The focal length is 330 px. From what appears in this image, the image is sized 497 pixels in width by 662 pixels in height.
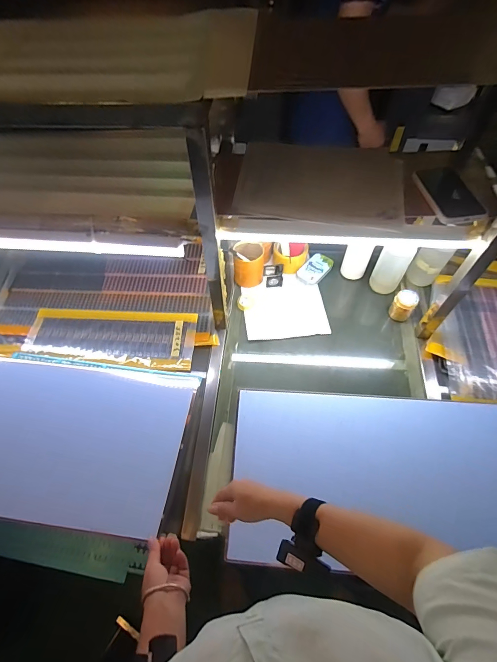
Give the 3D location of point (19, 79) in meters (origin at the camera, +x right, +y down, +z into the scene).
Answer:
(-0.324, -0.350, 0.482)

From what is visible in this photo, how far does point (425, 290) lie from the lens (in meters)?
0.943

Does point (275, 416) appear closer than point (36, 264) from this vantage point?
Yes

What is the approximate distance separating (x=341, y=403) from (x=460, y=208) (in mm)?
500

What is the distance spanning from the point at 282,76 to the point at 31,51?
1153mm

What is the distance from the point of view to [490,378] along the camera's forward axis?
0.767 m

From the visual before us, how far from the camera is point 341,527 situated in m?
0.393

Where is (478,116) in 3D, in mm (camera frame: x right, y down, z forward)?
(448, -413, 709)

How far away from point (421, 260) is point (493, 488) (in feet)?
1.821

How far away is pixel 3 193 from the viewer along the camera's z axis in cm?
61.3

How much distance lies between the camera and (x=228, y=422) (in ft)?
2.334

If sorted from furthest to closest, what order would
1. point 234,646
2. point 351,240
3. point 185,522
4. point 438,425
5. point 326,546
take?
point 351,240
point 438,425
point 185,522
point 326,546
point 234,646

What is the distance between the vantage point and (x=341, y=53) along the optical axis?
1.380 metres

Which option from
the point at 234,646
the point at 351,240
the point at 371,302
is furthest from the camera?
the point at 371,302

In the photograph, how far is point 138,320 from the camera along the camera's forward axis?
855mm

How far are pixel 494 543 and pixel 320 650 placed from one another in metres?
0.608

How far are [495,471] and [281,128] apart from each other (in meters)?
1.315

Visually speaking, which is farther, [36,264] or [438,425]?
[36,264]

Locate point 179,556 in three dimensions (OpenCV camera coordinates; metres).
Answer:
(-0.116, 0.383, 0.517)

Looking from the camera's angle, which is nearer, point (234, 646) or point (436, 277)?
point (234, 646)

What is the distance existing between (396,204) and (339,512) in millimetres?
525

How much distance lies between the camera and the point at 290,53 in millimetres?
1394

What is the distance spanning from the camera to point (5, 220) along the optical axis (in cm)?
63.2
